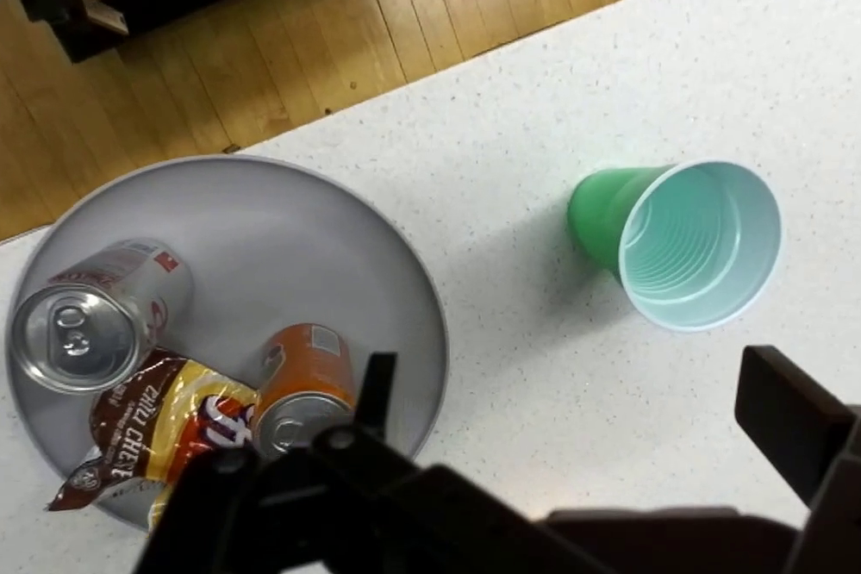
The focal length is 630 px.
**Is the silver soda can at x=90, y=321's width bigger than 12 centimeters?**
No

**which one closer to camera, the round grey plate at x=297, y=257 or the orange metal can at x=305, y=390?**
The orange metal can

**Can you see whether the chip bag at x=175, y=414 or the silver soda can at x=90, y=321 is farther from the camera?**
The chip bag

